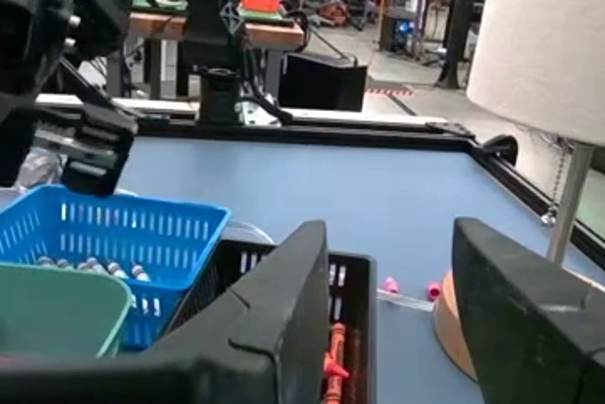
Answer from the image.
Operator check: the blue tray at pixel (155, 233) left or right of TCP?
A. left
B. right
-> A
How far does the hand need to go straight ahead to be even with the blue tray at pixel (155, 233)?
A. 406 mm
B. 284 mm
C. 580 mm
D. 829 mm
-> B
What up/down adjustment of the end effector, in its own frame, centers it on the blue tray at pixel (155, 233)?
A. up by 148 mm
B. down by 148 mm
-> B
